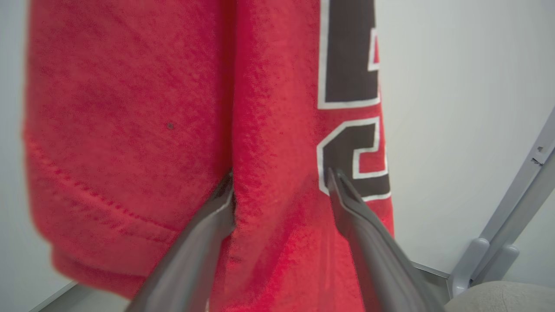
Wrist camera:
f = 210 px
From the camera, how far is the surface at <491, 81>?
424 mm

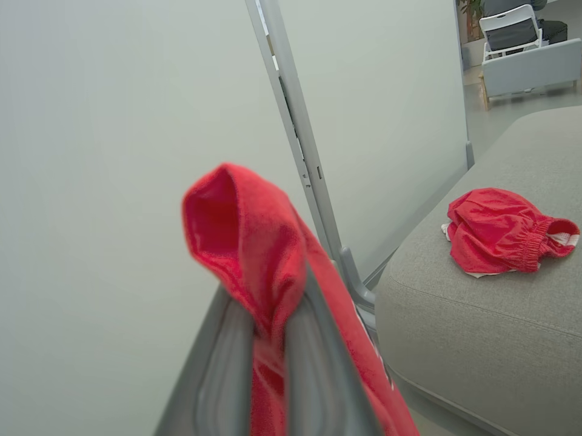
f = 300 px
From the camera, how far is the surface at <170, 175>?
537 mm

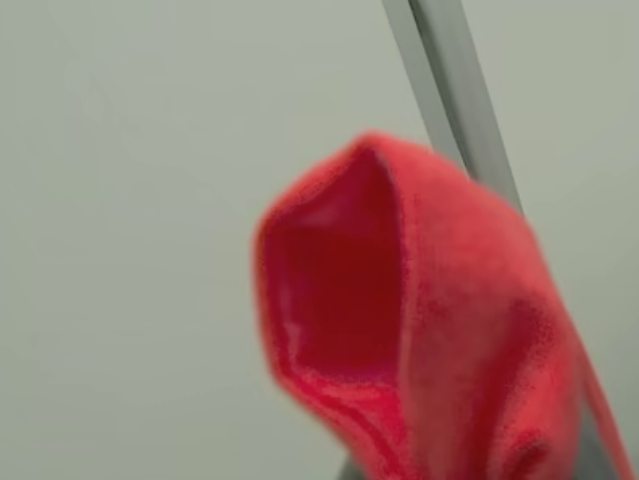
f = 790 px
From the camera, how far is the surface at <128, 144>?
611 mm

